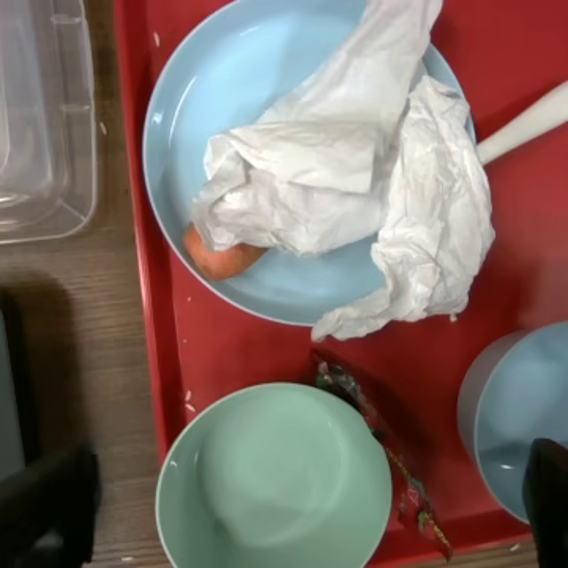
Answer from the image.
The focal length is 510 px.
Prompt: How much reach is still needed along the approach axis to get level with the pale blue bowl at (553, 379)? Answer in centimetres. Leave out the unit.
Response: 19.8

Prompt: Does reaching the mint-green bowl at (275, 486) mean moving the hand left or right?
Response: left

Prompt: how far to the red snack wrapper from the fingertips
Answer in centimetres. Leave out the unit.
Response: 19.7

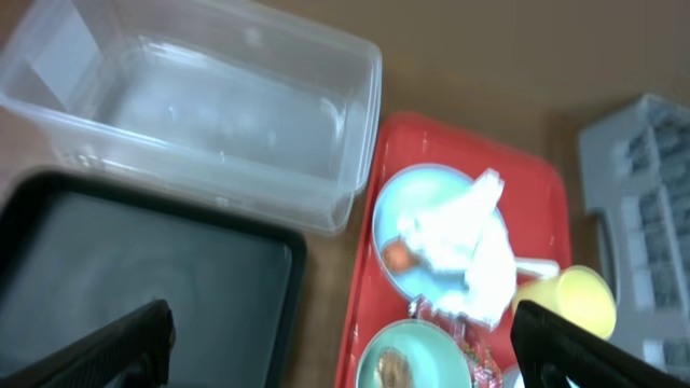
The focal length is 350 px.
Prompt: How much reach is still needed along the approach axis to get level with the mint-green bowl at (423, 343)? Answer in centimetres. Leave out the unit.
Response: 18.4

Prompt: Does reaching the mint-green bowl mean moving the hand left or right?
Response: right

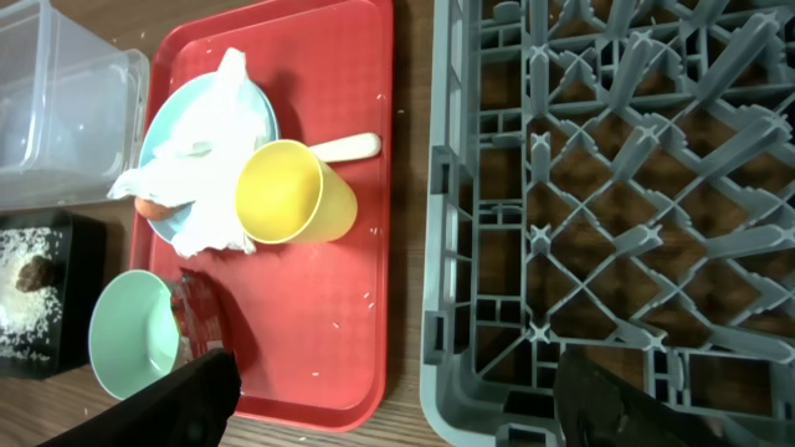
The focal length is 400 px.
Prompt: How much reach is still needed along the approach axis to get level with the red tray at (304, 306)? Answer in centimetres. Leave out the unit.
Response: 22.6

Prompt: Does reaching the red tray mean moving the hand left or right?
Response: left

